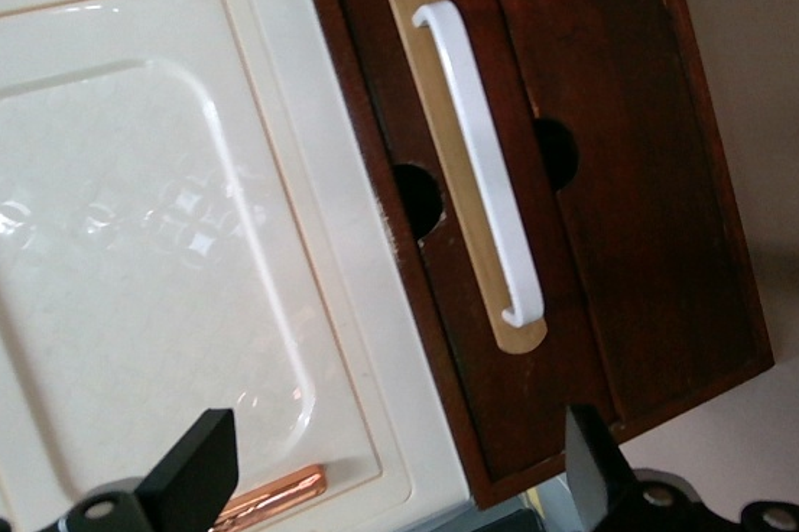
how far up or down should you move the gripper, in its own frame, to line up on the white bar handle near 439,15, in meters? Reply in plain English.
The TCP, moving up or down in the gripper's own frame to center on the white bar handle near 439,15, needs to go 0.123 meters up.
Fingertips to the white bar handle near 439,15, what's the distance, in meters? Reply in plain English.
Measured from the fingertips, the white bar handle near 439,15 is 0.168 meters away.
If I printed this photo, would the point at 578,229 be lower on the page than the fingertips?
No.
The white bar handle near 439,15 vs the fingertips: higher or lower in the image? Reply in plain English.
The white bar handle near 439,15 is higher in the image.
